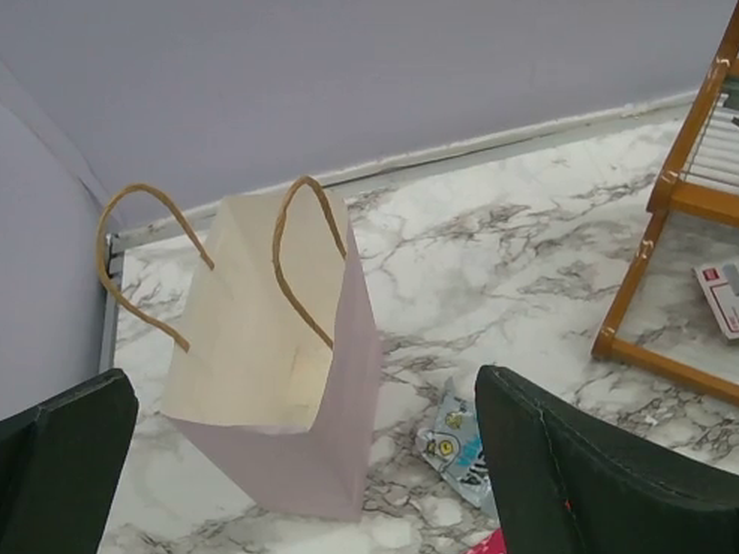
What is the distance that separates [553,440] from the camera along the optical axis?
0.100 m

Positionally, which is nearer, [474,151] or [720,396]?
[720,396]

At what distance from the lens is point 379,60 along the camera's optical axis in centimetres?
57.6

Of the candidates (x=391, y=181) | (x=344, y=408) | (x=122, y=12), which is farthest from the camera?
(x=391, y=181)

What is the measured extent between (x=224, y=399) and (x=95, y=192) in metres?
0.382

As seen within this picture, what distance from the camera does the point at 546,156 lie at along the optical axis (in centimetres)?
63.1

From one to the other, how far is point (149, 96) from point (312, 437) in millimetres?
421

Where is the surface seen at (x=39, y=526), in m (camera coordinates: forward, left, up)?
(0.094, 0.056, -0.043)

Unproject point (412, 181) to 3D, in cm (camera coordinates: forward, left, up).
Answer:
(64.2, -4.6, 10.2)

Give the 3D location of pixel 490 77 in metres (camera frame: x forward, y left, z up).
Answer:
(0.609, -0.121, 0.201)

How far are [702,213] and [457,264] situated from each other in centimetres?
23.2

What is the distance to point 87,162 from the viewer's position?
2.019 feet

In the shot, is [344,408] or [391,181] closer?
[344,408]

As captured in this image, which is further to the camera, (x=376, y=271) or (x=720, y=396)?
(x=376, y=271)

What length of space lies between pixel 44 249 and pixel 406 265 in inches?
13.80

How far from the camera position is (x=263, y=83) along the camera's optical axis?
57.6 centimetres

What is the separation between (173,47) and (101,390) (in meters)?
0.485

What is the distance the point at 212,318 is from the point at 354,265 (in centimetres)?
9.5

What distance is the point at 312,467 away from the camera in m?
0.331

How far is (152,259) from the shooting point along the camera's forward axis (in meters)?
0.641

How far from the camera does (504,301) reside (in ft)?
1.772

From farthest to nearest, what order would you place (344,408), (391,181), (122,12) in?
1. (391,181)
2. (122,12)
3. (344,408)

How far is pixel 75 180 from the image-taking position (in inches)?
24.57
